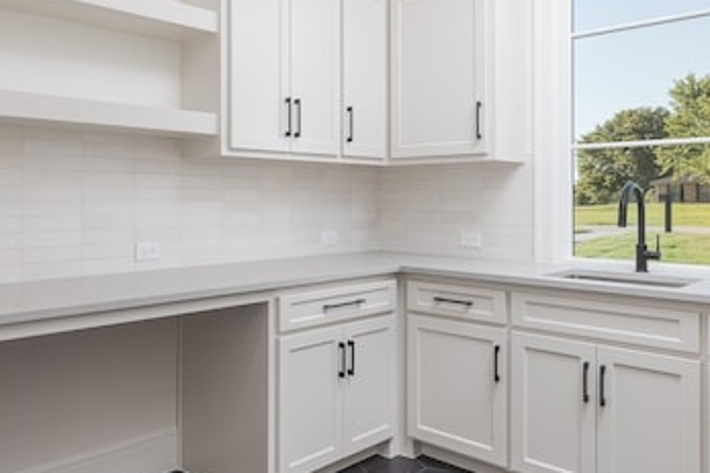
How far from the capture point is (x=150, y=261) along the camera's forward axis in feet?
9.09

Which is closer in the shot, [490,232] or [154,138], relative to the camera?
[154,138]

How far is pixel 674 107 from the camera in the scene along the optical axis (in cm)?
309

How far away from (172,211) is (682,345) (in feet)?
6.74

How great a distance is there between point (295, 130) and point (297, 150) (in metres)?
0.10

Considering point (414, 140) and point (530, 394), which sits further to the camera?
point (414, 140)

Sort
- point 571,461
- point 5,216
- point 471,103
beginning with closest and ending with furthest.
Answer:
1. point 5,216
2. point 571,461
3. point 471,103

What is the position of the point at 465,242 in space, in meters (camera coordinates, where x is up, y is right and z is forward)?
(-0.03, 0.58, 3.60)

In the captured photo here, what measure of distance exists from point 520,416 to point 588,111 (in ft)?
5.04

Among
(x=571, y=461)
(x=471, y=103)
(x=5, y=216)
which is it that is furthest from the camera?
(x=471, y=103)

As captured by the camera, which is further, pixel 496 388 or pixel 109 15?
pixel 496 388

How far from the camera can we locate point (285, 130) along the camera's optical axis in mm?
2971

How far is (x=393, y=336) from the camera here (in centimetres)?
313

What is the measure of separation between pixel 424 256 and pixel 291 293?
116 cm

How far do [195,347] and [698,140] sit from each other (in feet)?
7.85

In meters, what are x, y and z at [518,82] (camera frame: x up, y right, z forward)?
(0.79, 0.82, 3.36)

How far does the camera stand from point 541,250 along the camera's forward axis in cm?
338

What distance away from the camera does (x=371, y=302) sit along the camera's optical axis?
299 centimetres

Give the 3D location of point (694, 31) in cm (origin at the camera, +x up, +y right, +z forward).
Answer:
(92, 151, 302)

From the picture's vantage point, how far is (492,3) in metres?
3.13

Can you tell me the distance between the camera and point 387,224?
13.0 feet

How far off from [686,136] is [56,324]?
2.74 metres

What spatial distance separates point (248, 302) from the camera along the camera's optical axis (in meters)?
2.45
